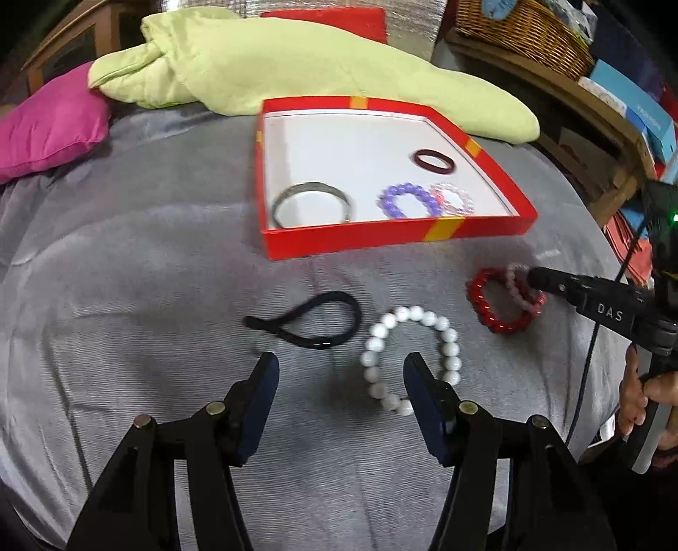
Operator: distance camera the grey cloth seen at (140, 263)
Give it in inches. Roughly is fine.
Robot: 6
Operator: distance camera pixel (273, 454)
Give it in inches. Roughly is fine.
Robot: 5
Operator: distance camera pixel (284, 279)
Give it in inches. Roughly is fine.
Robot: 7
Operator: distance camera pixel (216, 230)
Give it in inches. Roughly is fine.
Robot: 7
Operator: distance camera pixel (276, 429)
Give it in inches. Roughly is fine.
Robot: 5
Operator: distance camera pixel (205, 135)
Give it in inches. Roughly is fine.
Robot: 11
